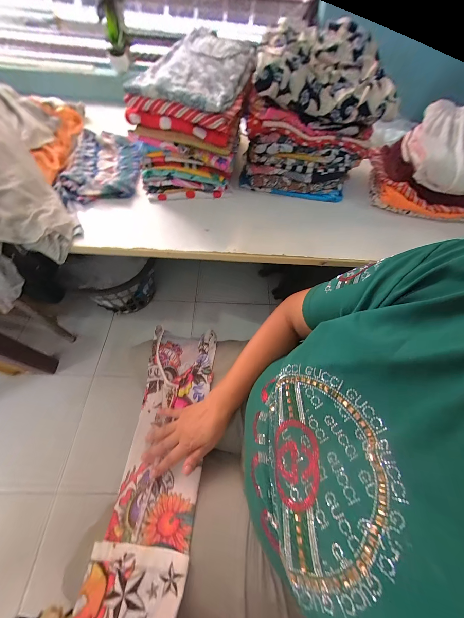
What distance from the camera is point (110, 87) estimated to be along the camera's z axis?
703 mm

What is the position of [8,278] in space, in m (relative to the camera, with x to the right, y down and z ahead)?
(-0.422, -0.057, 0.421)

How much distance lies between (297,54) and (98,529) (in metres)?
0.92

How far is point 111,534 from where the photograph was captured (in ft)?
1.19

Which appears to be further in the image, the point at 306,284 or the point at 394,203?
the point at 306,284

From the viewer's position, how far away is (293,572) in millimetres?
195

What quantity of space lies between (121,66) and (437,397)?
107.5 cm

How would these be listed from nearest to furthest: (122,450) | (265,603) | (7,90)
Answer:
(265,603) < (7,90) < (122,450)

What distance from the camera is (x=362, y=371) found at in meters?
0.21

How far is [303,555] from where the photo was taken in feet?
0.64

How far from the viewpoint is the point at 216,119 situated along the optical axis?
1.225 feet

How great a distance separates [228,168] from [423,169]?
0.40 metres

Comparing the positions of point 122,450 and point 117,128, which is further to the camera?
point 122,450

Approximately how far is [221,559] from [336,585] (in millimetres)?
231

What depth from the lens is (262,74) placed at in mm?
382

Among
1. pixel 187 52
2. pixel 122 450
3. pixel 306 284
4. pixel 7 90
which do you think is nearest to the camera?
pixel 187 52

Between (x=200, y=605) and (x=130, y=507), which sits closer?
(x=200, y=605)

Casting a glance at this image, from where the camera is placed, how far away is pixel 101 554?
33.8 centimetres

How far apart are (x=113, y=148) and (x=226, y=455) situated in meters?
0.78

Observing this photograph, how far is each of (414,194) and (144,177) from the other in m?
0.60

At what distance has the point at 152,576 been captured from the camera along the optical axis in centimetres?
31.4

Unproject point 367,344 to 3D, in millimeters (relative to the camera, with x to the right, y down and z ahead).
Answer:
(136, 35, 224)

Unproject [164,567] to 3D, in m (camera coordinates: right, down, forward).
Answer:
(-0.096, 0.369, 0.318)
